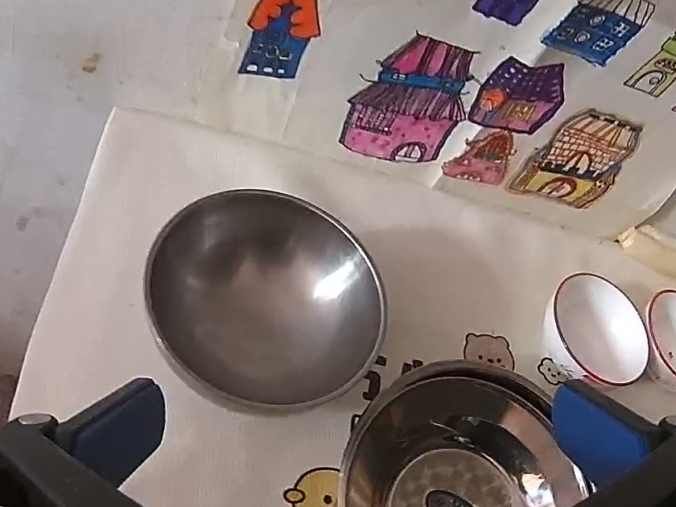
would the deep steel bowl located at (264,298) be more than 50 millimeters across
Yep.
